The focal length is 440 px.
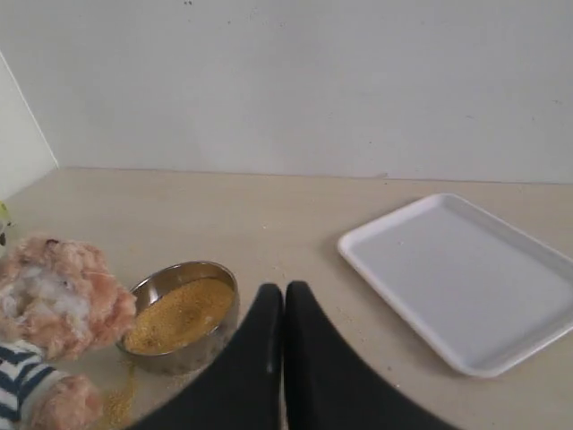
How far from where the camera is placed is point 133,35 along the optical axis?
2.509ft

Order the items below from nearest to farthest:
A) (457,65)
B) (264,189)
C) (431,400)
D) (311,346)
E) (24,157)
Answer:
1. (311,346)
2. (431,400)
3. (457,65)
4. (264,189)
5. (24,157)

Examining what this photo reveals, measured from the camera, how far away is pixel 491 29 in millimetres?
547

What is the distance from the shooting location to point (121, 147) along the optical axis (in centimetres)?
94.7

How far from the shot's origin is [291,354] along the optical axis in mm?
93

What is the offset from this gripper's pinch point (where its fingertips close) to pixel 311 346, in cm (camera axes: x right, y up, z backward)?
(0.6, 0.4, 3.6)

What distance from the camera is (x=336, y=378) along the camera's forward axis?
2.88 inches

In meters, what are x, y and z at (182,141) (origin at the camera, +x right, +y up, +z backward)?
(-0.200, 0.108, -0.864)

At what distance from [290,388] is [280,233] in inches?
22.35

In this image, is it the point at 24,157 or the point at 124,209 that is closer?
the point at 124,209

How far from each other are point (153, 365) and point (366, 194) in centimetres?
41.1

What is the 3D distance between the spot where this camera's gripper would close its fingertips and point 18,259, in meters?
0.34

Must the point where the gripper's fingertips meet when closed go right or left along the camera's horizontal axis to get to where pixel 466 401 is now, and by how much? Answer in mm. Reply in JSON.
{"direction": "right", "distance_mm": 161}

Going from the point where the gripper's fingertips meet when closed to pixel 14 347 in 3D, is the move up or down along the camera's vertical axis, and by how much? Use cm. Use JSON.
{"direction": "down", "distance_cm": 8.7}

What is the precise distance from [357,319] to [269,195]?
0.32m

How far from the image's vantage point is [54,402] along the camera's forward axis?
1.050 feet

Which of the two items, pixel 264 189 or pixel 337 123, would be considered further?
pixel 264 189

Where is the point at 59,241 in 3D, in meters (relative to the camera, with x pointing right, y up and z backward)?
(-0.194, -0.039, -0.385)

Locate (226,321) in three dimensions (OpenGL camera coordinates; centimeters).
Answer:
(-5.9, -12.6, -44.8)

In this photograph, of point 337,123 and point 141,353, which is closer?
point 141,353

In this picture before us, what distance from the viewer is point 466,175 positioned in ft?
2.20

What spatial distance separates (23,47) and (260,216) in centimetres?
60.9

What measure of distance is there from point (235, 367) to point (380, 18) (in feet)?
1.95

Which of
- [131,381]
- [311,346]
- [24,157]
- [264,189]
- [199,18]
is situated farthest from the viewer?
[24,157]

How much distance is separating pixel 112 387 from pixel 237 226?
293mm

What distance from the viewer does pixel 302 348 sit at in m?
0.08

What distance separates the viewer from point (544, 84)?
0.56 meters
